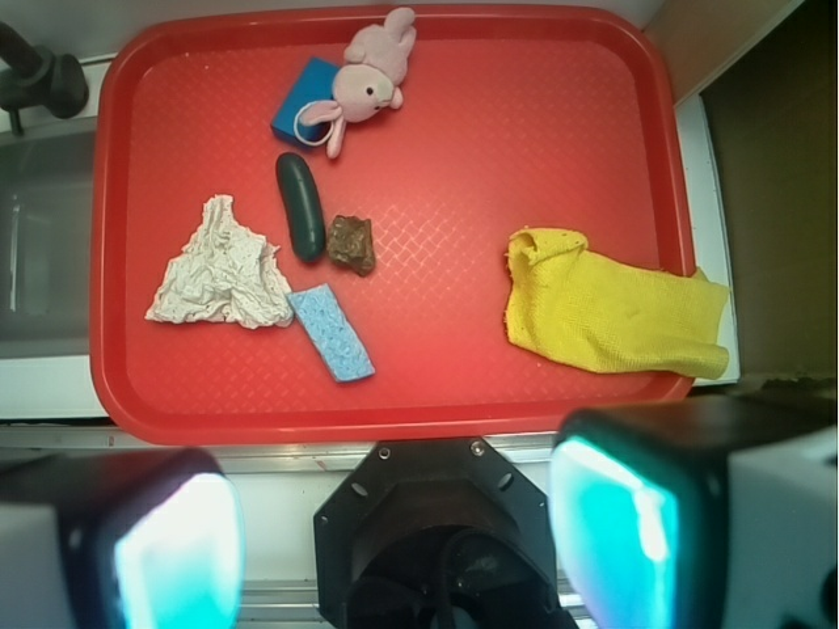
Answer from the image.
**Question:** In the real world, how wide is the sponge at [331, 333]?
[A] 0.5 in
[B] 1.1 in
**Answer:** B

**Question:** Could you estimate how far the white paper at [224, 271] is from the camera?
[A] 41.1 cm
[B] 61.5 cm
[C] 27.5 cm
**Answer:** C

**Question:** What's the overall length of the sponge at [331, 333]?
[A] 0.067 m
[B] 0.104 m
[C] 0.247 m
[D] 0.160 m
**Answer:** A

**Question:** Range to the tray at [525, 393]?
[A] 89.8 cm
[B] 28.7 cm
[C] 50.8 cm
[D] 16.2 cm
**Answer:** B

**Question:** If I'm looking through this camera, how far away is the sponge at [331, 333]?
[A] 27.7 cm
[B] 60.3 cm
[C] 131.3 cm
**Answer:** A

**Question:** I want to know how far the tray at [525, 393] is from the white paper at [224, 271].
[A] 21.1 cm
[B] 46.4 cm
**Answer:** A

